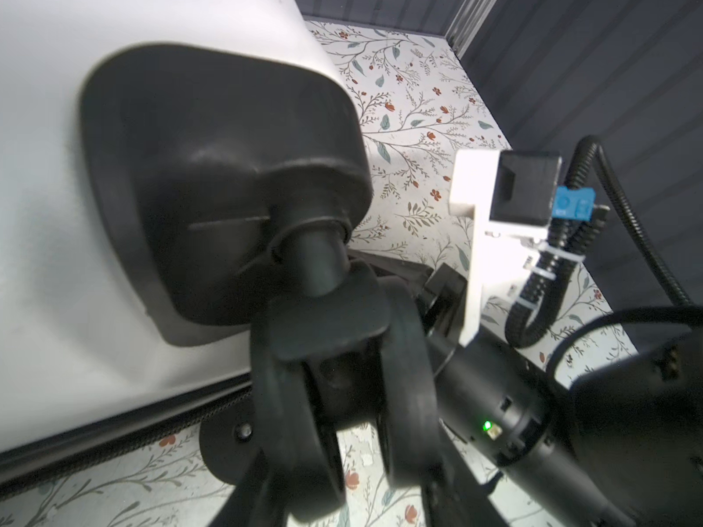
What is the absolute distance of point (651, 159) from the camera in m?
0.404

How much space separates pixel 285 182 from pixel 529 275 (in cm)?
13.6

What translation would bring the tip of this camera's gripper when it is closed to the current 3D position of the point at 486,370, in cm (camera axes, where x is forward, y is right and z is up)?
(5.8, 6.9, -0.1)

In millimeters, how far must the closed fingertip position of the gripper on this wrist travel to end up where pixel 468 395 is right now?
83

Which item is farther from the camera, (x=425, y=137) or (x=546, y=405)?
(x=425, y=137)

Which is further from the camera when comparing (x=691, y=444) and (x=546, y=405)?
(x=546, y=405)

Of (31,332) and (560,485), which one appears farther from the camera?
(560,485)

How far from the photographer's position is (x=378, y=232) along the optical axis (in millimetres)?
346

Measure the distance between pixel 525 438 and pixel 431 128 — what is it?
16.45 inches

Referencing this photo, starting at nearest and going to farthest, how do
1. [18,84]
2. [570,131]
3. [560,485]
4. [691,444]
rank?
1. [18,84]
2. [691,444]
3. [560,485]
4. [570,131]

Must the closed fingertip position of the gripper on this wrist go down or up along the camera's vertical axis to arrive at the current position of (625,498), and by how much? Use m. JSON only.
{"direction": "down", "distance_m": 0.032}

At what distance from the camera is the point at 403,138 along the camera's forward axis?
42.6 centimetres

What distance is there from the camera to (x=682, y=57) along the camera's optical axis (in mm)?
362

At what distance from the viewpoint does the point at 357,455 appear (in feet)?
0.244

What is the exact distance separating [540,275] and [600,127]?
1.522 ft

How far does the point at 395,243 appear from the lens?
348 mm

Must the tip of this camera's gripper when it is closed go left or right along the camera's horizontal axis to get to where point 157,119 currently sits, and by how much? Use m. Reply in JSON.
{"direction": "left", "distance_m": 0.038}

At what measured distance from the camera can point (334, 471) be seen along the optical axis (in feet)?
0.208

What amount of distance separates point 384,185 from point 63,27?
1.099 ft

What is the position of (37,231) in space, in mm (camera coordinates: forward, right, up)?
(62, -65, 6)

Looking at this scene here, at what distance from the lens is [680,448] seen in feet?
0.294

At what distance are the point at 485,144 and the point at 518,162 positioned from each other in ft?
1.334

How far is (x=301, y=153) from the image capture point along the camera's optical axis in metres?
0.065

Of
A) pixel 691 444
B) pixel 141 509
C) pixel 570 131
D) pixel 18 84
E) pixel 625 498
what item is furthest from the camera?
pixel 570 131

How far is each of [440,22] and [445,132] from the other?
0.970 ft

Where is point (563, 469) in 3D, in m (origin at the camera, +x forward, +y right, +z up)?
(0.138, 0.101, -0.091)

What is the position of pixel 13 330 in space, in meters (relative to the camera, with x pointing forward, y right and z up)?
(0.065, -0.073, -0.014)
